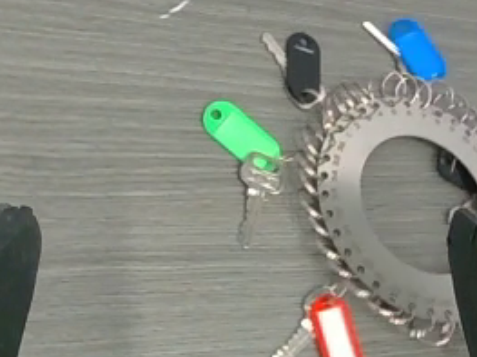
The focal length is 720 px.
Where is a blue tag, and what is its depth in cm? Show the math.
Pixel: (421, 55)
Edge pixels: (396, 20), (435, 79)
Span in the image = √((435 - 396)² + (79 - 20)²) = 71 px
Actual span ≈ 4.6 cm
Distance from the camera = focal length · actual span / span in the image = 720 · 4.6 / 71 = 46.6 cm
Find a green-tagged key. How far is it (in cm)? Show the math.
Pixel: (227, 124)
Edge pixels: (206, 106), (263, 154)
Span in the image = √((263 - 206)² + (154 - 106)²) = 75 px
Actual span ≈ 4.0 cm
Distance from the camera = focal length · actual span / span in the image = 720 · 4.0 / 75 = 38.4 cm
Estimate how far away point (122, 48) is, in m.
0.377
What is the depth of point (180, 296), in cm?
33.5
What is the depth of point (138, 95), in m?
0.369
